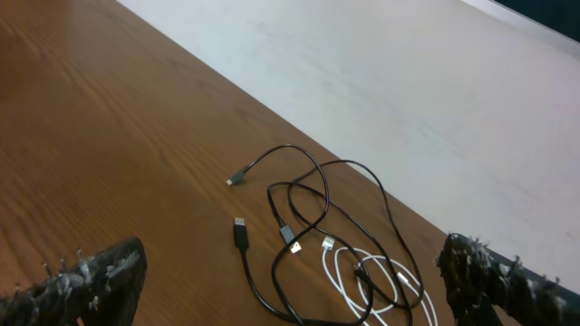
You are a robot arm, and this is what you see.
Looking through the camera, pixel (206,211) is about 33.6 cm away.
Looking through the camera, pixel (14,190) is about 25.3 cm away.
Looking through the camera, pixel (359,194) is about 54.0 cm away.
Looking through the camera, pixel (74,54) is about 47.2 cm away.
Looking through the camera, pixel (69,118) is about 35.2 cm away.
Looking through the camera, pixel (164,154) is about 38.0 cm away.
